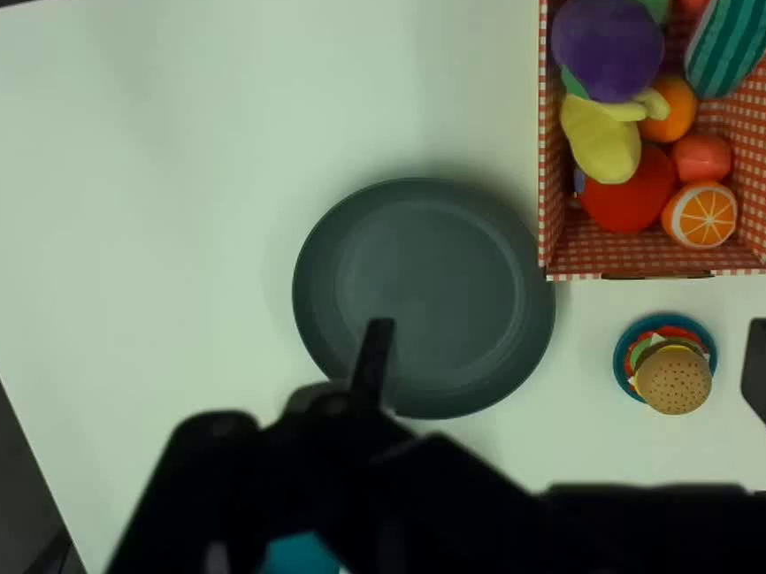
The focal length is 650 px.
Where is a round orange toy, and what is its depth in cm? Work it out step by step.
Pixel: (665, 130)
Edges: (658, 142), (682, 78)
Size in pixels = sqrt((682 - 658)^2 + (142 - 78)^2) = 68 px
Real size ≈ 5.4 cm
Depth = focal length * real size / size in pixels = 650 * 5.4 / 68 = 51.6 cm
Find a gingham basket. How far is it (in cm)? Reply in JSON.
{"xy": [583, 252], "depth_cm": 54.8}
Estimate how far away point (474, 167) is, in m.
0.606
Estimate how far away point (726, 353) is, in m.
0.636
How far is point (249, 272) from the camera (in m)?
0.663
